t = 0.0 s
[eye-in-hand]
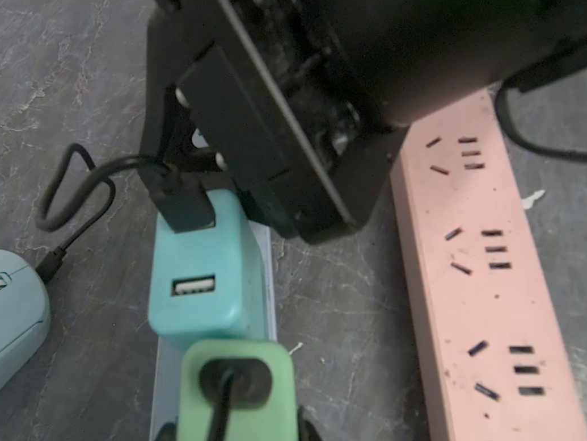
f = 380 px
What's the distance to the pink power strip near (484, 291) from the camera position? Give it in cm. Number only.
15.9
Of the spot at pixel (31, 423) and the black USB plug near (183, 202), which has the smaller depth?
black USB plug near (183, 202)
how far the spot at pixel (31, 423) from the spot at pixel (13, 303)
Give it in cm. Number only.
5.4
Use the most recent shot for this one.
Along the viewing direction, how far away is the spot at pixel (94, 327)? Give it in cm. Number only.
18.2
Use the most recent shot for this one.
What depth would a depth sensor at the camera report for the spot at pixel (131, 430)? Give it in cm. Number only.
16.5
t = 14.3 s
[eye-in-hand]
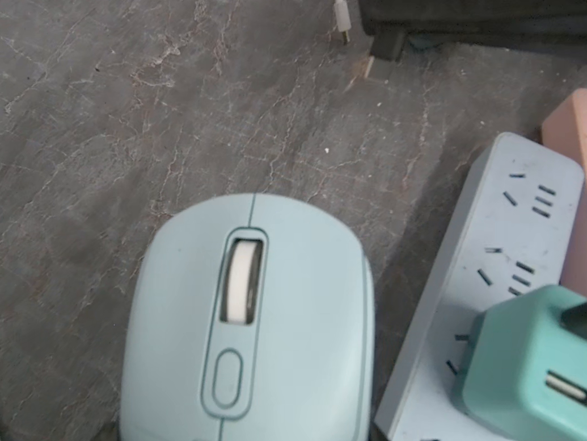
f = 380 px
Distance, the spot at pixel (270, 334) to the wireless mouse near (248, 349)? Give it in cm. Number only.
0.5
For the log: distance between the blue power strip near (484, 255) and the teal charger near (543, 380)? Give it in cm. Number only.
7.2
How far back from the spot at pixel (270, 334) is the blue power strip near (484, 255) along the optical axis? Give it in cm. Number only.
11.2
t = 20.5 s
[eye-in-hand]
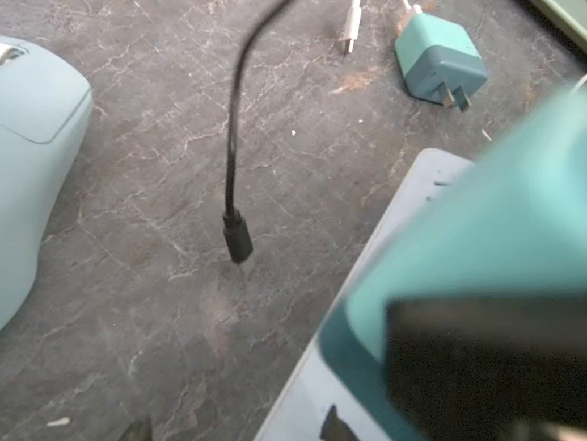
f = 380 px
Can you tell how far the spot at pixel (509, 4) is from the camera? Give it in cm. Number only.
39.4
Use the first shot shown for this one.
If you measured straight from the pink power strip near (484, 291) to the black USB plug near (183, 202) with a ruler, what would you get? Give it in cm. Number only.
12.3
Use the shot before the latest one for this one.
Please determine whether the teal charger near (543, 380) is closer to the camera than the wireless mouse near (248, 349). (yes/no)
no
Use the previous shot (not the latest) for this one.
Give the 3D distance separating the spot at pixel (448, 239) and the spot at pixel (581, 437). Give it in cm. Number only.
9.6
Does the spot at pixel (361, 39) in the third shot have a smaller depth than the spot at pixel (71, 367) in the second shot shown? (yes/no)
no
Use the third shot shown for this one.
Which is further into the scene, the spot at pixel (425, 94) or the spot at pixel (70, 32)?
spot at pixel (425, 94)
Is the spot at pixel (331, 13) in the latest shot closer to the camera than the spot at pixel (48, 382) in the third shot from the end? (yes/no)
no
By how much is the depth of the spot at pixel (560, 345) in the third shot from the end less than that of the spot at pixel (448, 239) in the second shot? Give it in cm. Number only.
5.2
